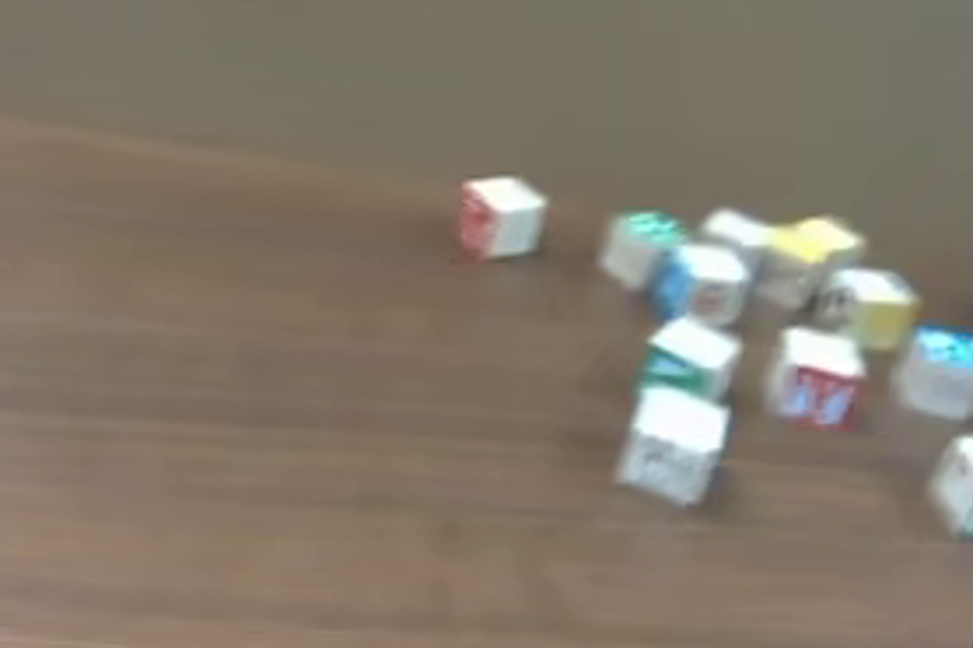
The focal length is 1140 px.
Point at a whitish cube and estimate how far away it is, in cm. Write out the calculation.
Location: (946, 369)
Edges: (928, 411), (963, 335)
Span in pixels = √((963 − 928)² + (411 − 335)²) = 84 px
True span ≈ 4.0 cm
Depth = focal length × true span / span in pixels = 1140 × 4.0 / 84 = 54.3 cm
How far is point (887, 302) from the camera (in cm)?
57.0
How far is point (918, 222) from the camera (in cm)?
71.1
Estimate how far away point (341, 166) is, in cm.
64.6
